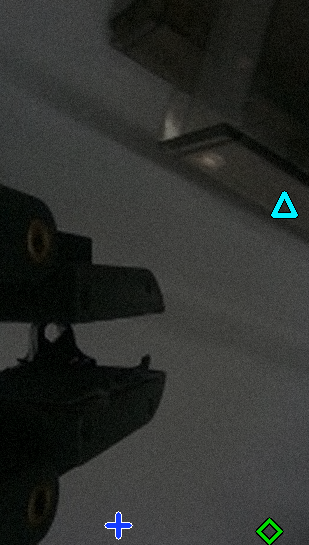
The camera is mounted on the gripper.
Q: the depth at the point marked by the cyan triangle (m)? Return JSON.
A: {"result_m": 0.169}
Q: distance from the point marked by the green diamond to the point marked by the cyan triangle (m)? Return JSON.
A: {"result_m": 0.192}
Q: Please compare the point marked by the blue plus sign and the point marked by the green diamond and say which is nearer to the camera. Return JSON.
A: {"result": "point marked by the blue plus sign"}
